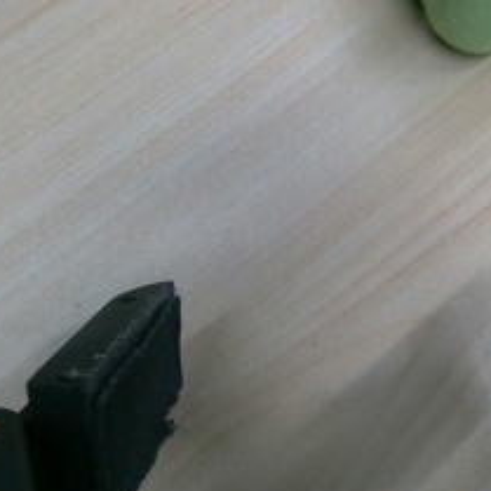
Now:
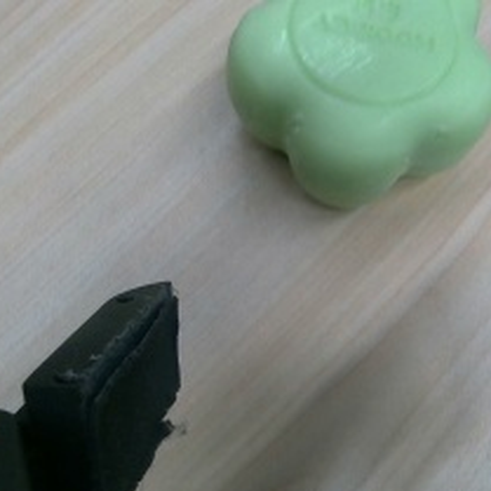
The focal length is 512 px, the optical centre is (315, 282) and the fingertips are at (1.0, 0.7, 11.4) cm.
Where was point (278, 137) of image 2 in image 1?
out of view
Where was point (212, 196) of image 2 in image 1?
[330, 33]
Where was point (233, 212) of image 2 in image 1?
[354, 50]
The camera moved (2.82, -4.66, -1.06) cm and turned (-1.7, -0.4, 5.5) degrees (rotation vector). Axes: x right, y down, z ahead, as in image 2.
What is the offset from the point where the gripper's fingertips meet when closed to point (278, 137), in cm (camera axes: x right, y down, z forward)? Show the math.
Match in image 1: out of view, so can't triangulate
Depth by eye ~ 12.4 cm
Right of the camera = (x - centre x) * depth / focal length = (278 - 315) * 12.4 / 512 = -0.9 cm
Down from the camera = (y - centre y) * depth / focal length = (137 - 282) * 12.4 / 512 = -3.5 cm
From the fingertips = (right, down, depth) - fingertips = (-0.9, -3.5, 12.4) - (1.0, 0.7, 11.4) = (-1.9, -4.2, 1.0) cm
Would the fingertips close on that exact spot? no
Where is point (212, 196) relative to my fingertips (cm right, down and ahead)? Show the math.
Match in image 1: (330, 33)
Lens distortion: small
With the camera's turn undone = (330, 33) rotated by (1.7, 0.4, -5.5) degrees = (309, 13)
Parallax in y = 13 - 196 = -183 px
Pixels from centre = 13 - 282 = -269 px
Depth = (focal length * move down - pixels from centre * move ahead) / parallax = (512 * (-4.66) - (-269) * (-1.06)) / (-183) = (-2385.92 - 285.14) / (-183) = -2671.06 / (-183) = 14.6 cm
Right of the camera = (x - centre x) * depth / focal length = (212 - 315) * 14.6 / 512 = -2.9 cm
Down from the camera = (y - centre y) * depth / focal length = (196 - 282) * 14.6 / 512 = -2.5 cm
From the fingertips = (right, down, depth) - fingertips = (-2.9, -2.5, 14.6) - (1.0, 0.7, 11.4) = (-3.9, -3.2, 3.2) cm
Would the fingertips close on that exact spot? no
